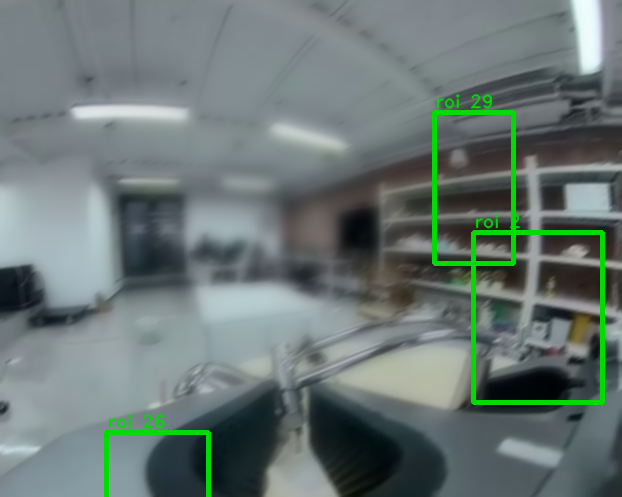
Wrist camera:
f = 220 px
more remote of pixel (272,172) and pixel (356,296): Pixel (272,172).
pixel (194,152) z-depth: 4.0 meters.
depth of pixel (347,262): 4.5 meters.
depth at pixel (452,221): 2.8 meters.
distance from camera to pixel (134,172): 3.9 meters.
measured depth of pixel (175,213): 4.9 meters.
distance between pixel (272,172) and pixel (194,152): 2.1 meters.
